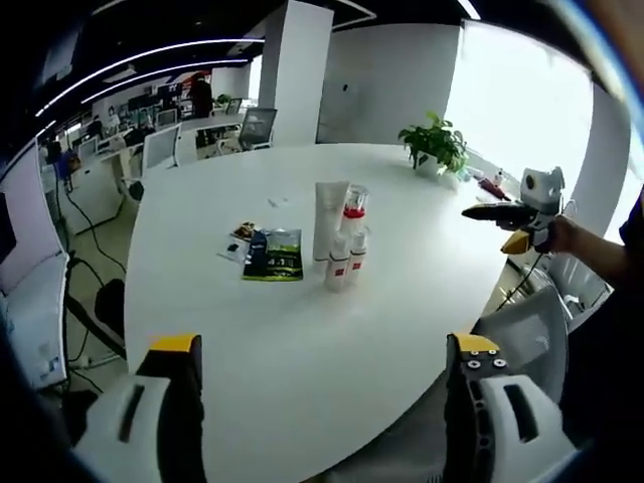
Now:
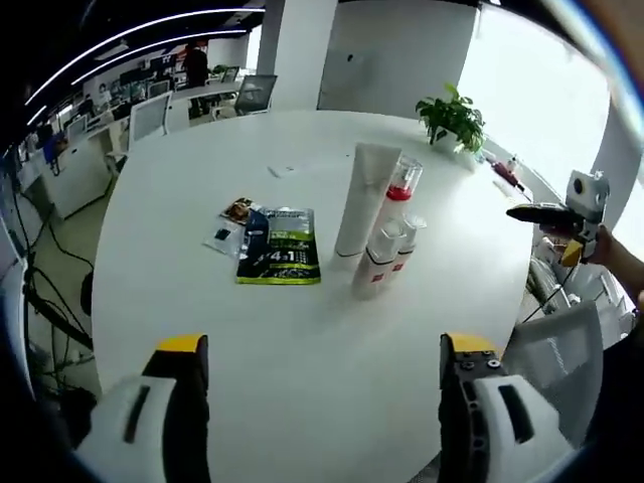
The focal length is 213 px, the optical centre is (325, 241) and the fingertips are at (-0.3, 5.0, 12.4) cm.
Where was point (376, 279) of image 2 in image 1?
[338, 273]
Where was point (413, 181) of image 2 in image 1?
[364, 203]
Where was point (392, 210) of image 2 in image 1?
[350, 225]
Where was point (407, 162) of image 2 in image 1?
[357, 190]
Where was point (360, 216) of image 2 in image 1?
[326, 231]
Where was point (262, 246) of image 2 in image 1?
[262, 256]
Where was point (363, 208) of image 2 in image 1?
[327, 225]
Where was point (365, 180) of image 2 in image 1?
[326, 206]
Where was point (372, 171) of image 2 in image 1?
[330, 199]
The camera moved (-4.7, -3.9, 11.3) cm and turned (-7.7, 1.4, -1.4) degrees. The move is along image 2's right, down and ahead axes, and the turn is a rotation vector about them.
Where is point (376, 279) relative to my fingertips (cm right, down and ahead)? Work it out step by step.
Same point in image 1: (338, 273)
Lens distortion: small
Corrected for the turn = (338, 273) rotated by (7.7, -1.4, 1.4) degrees = (332, 244)
Parallax in x = 332 − 376 = -44 px
Pixels from centre = 332 − 325 = 7 px
Depth = (focal length × move right − pixels from centre × move ahead) ÷ parallax = (213 × (-4.7) − 7 × 11.3) ÷ (-44) = (-1001.1 − 79.1) ÷ (-44) = -1080.2 ÷ (-44) = 24.6 cm
Right of the camera ≈ 6.1 cm
Down from the camera ≈ 4.5 cm
Offset = (right, down, depth) − fingertips = (6.1, 4.5, 24.6) − (-0.3, 5.0, 12.4) = (6.4, -0.5, 12.2) cm
Would the fingertips close on that exact spot? no
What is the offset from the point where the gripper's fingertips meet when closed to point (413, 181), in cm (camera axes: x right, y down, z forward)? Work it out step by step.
Same point in image 1: (364, 203)
Lens distortion: too large to triangulate
Depth by eye ≈ 25.1 cm
Right of the camera ≈ 11.3 cm
Down from the camera ≈ -7.8 cm
Offset = (right, down, depth) − fingertips = (11.3, -7.8, 25.1) − (-0.3, 5.0, 12.4) = (11.6, -12.8, 12.7) cm
Would the fingertips close on that exact spot? no
